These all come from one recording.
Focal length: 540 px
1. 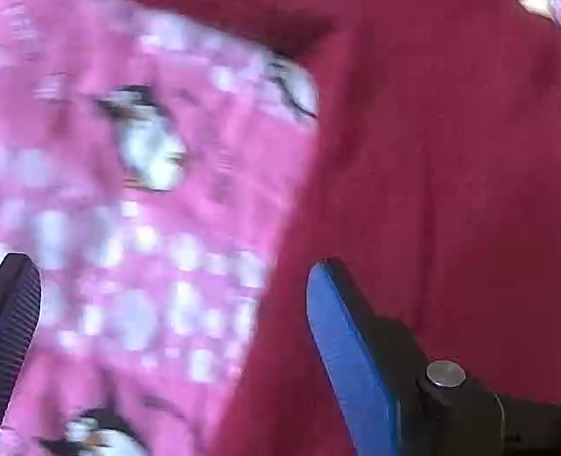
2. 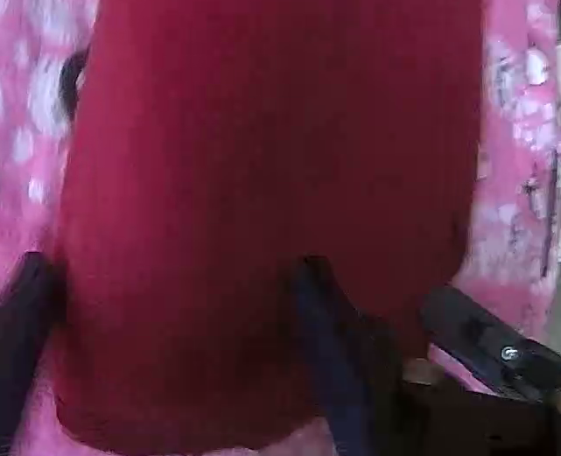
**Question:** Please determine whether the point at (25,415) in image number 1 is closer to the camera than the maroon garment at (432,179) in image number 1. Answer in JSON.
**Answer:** {"result": true}

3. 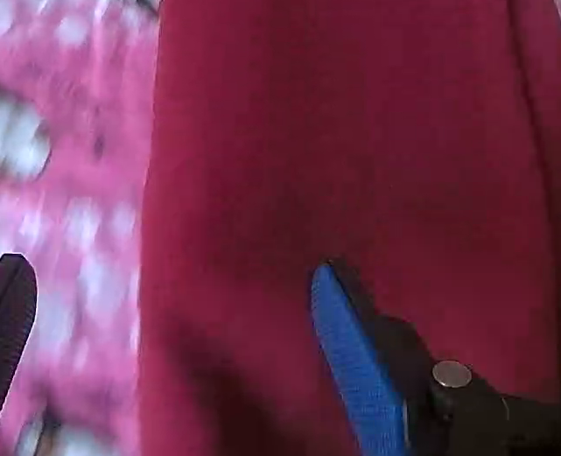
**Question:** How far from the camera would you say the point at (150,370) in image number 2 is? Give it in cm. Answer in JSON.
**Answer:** {"result_cm": 13.5}

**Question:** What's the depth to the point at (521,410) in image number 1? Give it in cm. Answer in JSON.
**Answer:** {"result_cm": 8.1}

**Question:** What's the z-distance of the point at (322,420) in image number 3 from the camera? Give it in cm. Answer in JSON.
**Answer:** {"result_cm": 17.1}

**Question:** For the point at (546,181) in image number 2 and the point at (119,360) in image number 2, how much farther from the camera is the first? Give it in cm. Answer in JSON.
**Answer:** {"result_cm": 39.7}

